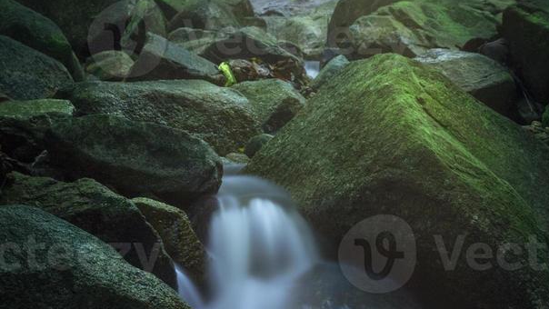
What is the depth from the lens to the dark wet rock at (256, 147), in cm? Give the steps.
Opposite edges: (244, 154), (268, 133)
Real size across the line of sight ≈ 30.6 cm
Size in the image = √((268 − 244)² + (154 − 133)²) = 32 px
Focal length ≈ 770 px
Distance from the camera = focal length × real size ÷ size in the image = 770 × 30.6 ÷ 32 = 736.3 cm
